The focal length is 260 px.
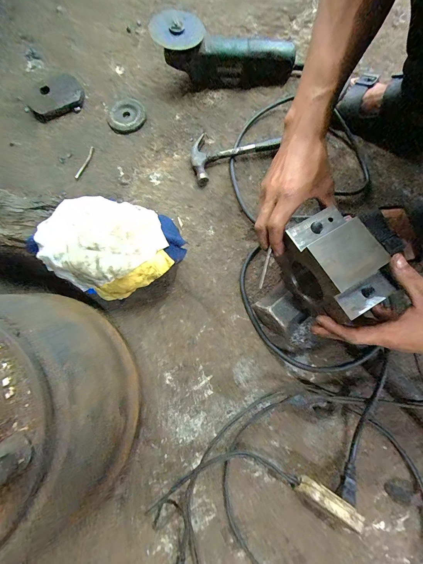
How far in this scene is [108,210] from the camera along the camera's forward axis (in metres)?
0.393

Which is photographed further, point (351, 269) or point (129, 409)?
point (129, 409)

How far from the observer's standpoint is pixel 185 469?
0.397 meters

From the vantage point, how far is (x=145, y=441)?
0.409 m

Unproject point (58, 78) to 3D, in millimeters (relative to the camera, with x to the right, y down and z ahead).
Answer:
(-330, -441, 567)

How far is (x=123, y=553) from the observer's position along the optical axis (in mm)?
374

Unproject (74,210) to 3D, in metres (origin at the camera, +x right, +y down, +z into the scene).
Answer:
(-0.203, -0.105, 0.389)

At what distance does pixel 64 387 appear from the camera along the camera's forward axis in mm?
279

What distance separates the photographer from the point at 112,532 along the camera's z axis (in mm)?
380

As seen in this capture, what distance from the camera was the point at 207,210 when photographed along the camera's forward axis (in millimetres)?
510

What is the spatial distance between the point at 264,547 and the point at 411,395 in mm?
304

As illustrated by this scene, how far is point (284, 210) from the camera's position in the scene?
0.317 meters

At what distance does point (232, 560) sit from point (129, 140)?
73.7 cm

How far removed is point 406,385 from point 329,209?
0.289m

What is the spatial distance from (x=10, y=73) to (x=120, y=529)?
0.893m

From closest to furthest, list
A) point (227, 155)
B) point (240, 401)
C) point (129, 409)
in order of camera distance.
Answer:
1. point (129, 409)
2. point (240, 401)
3. point (227, 155)

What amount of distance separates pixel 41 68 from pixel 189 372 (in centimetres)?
72.6

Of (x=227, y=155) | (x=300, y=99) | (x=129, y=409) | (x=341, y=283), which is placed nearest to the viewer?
(x=341, y=283)

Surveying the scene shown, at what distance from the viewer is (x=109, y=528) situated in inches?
15.00

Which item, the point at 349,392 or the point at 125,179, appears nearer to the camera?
the point at 349,392

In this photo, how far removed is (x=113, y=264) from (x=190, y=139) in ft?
1.134

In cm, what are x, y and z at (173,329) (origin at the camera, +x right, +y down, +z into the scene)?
(-6.6, 8.2, 45.2)

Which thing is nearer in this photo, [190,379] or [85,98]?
[190,379]
